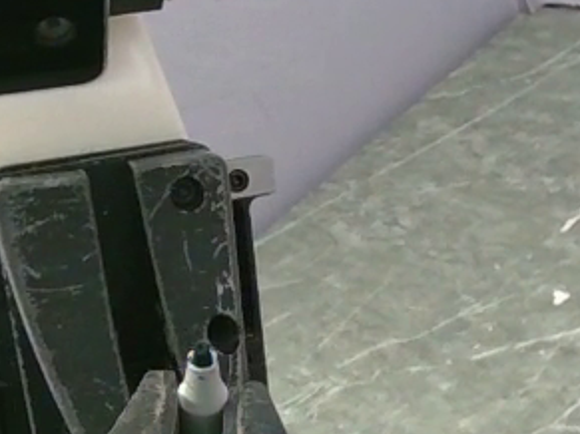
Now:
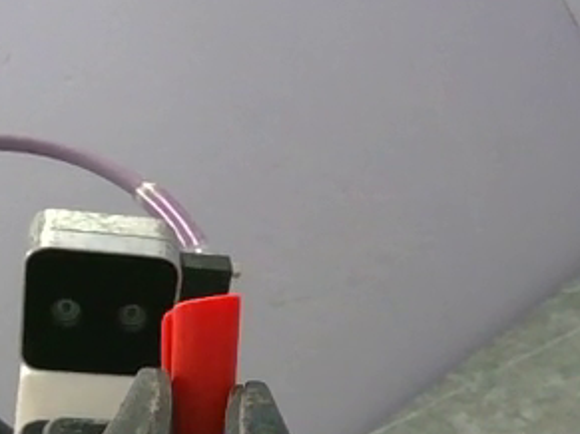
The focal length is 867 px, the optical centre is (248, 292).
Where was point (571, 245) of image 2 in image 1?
[434, 50]
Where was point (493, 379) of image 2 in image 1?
[367, 187]
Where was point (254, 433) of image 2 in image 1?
on the gripper
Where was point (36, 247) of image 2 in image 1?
moved
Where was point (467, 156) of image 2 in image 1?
out of view
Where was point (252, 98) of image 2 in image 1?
out of view
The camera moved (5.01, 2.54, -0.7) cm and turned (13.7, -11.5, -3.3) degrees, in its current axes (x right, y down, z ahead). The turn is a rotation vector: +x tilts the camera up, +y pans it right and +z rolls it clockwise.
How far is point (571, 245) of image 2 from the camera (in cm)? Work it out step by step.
In image 1: (434, 50)
Lens distortion: small
Corrected for the turn = (434, 50) rotated by (-13.7, 11.5, 3.3) degrees = (625, 272)
Shift in x = 625 − 571 = 54 px
Pixels from centre = 625 − 248 = 377 px
Depth = (focal length × move right − pixels from centre × move ahead) / shift = (867 × 5.01 − 377 × (-0.7)) / 54 = (4343.67 − (-263.9)) / 54 = 4607.57 / 54 = 85.3 cm
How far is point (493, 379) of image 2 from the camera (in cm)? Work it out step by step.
In image 1: (367, 187)
Lens distortion: small
Corrected for the turn = (367, 187) rotated by (-13.7, 11.5, 3.3) degrees = (553, 409)
Shift in x = 553 − 493 = 60 px
Pixels from centre = 553 − 248 = 305 px
Depth = (focal length × move right − pixels from centre × move ahead) / shift = (867 × 5.01 − 305 × (-0.7)) / 60 = (4343.67 − (-213.5)) / 60 = 4557.17 / 60 = 76.0 cm
